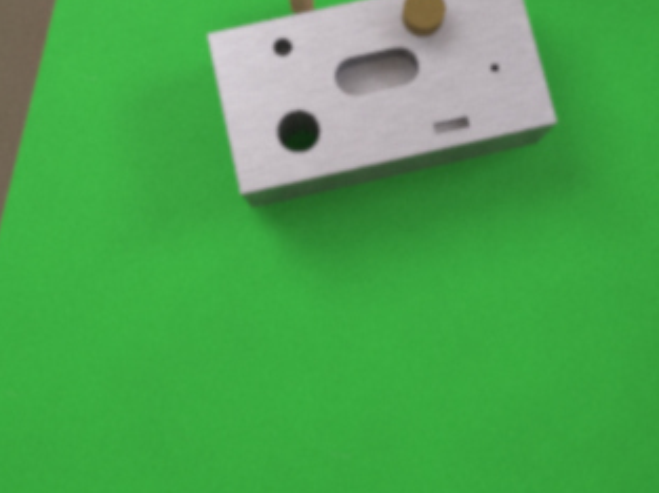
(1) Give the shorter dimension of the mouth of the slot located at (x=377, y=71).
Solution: 1.1 inches
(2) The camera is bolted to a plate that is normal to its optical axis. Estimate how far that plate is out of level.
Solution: 5°
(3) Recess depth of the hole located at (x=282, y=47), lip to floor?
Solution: 0.9 inches
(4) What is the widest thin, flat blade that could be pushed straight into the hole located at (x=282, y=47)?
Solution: 0.5 inches
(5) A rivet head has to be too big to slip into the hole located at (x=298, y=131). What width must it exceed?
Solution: 1.1 inches
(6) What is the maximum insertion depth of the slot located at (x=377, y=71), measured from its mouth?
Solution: 0.9 inches
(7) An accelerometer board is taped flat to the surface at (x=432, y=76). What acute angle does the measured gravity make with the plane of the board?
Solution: 90°
